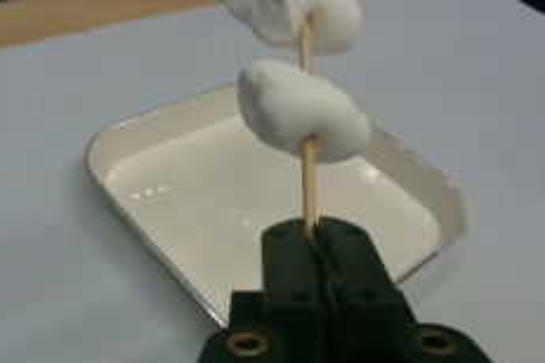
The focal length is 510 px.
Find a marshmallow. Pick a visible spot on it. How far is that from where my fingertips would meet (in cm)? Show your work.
Where the fingertips would meet: pixel (305, 279), depth ≈ 11.4 cm
Marshmallow: pixel (293, 107), depth ≈ 8.8 cm
Forward = object depth - fingertip depth = 8.8 - 11.4 = -2.6 cm
Right of the fingertips ≈ -0.4 cm
Down from the fingertips ≈ -3.1 cm
Distance = sqrt(forward^2 + right^2 + down^2) = sqrt((-2.6)^2 + (-0.4)^2 + (-3.1)^2) = 4.1 cm
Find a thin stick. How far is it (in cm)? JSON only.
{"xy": [312, 152], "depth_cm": 9.5}
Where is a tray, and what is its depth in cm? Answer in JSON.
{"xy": [201, 187], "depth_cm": 26.4}
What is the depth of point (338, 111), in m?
0.090
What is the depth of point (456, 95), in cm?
36.4
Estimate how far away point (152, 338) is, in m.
0.206
